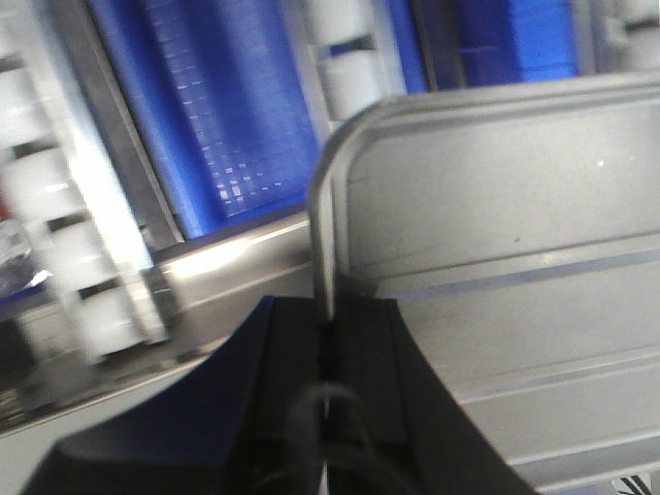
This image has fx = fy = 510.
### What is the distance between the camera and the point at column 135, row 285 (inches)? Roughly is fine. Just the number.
9

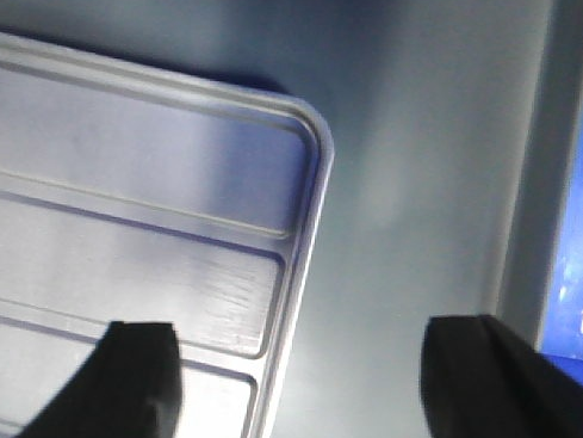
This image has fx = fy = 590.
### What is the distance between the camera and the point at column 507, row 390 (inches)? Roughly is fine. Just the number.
4

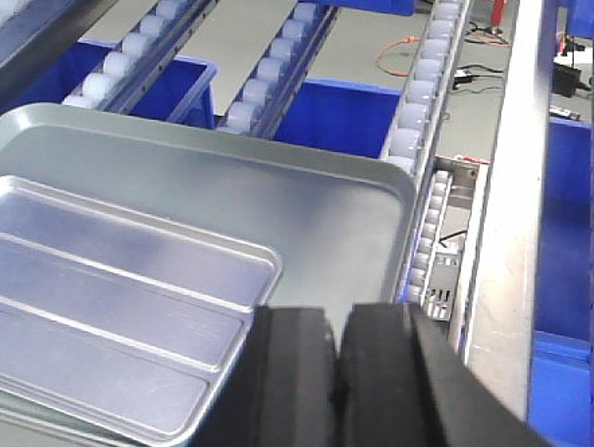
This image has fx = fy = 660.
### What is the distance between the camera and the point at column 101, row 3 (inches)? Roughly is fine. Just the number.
31

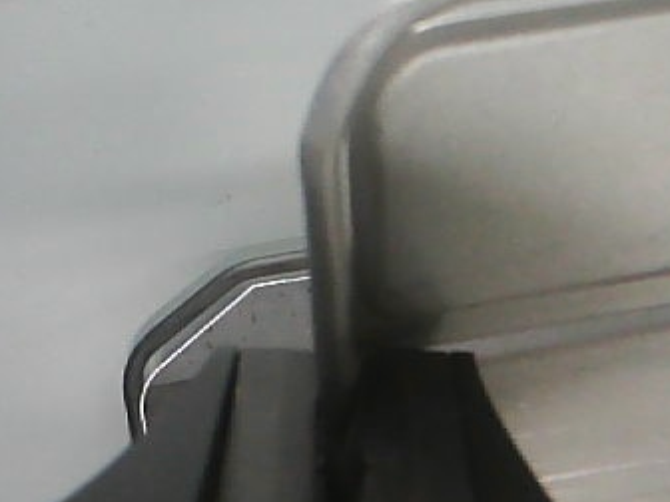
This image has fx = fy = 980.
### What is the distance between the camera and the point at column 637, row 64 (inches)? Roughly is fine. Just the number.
5

